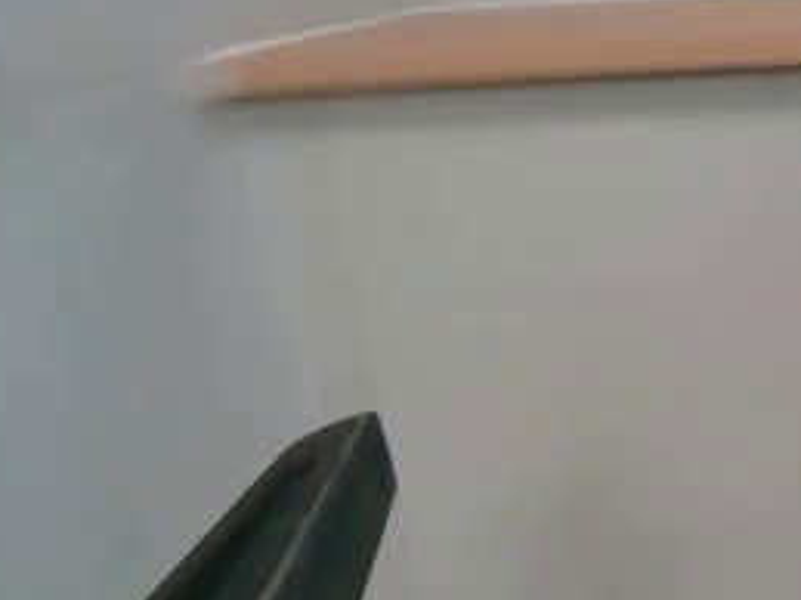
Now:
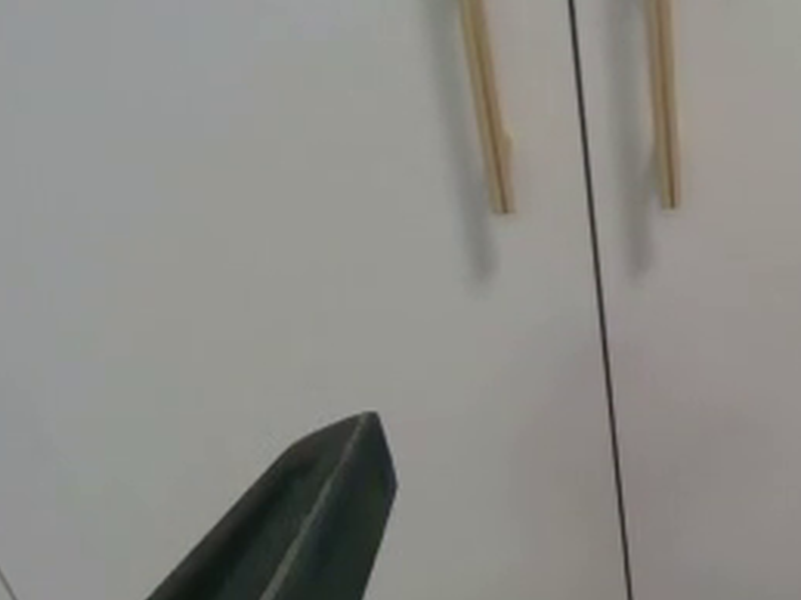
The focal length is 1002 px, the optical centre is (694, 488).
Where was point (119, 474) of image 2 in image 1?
out of view
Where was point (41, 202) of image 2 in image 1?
[545, 392]
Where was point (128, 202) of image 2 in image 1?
[610, 393]
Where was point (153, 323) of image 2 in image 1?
[602, 483]
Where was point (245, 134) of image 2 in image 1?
[712, 345]
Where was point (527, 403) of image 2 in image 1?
out of view
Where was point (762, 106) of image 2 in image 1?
out of view
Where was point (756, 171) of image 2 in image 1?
out of view
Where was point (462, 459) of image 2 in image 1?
out of view
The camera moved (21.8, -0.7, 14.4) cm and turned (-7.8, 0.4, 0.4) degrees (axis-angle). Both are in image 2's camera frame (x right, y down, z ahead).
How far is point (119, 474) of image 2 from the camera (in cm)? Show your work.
In image 1: out of view, so can't triangulate
Depth by eye ≈ 57.3 cm
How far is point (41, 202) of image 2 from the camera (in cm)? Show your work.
In image 1: (545, 392)
Lens distortion: too large to triangulate
Depth by eye ≈ 47.9 cm
